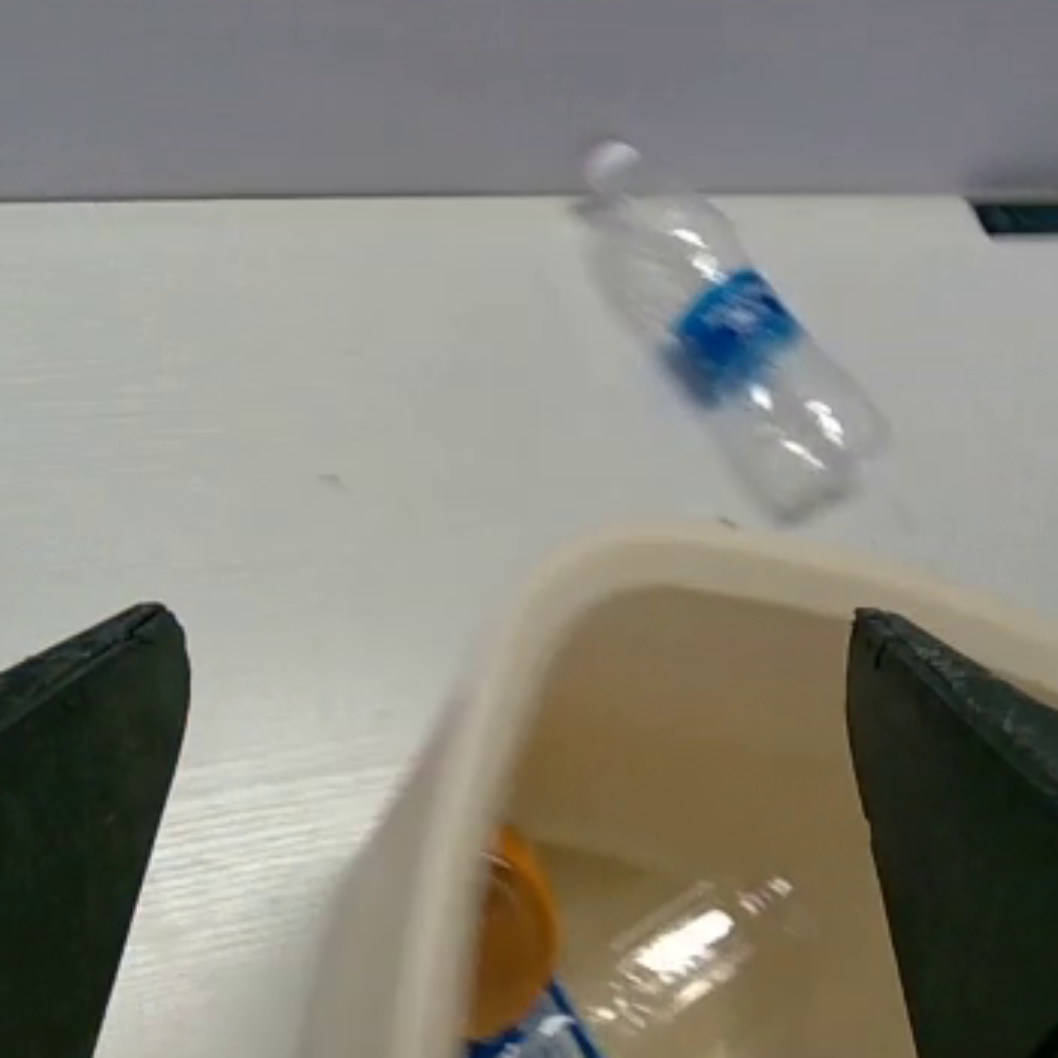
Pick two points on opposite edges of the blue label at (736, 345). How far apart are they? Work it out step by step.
True size ~ 5.1 cm
Edge pixels: (699, 296), (757, 374)
Apparent size = sqrt((757 - 699)**2 + (374 - 296)**2) = 97 px
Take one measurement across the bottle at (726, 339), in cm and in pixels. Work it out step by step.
True size ~ 23.5 cm
Edge pixels: (587, 160), (845, 491)
Apparent size = sqrt((845 - 587)**2 + (491 - 160)**2) = 420 px
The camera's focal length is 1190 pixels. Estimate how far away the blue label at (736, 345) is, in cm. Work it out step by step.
Distance = focal length * true size / apparent size = 1190 * 5.1 / 97 = 62.6 cm
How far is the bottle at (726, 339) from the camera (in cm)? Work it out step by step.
Distance = focal length * true size / apparent size = 1190 * 23.5 / 420 = 66.6 cm
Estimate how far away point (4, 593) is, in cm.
49.4
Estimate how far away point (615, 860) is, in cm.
49.3
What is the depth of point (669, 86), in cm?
63.7
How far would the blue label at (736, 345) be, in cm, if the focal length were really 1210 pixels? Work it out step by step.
Distance = focal length * true size / apparent size = 1210 * 5.1 / 97 = 63.6 cm
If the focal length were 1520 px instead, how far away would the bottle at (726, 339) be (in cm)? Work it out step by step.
Distance = focal length * true size / apparent size = 1520 * 23.5 / 420 = 85.0 cm
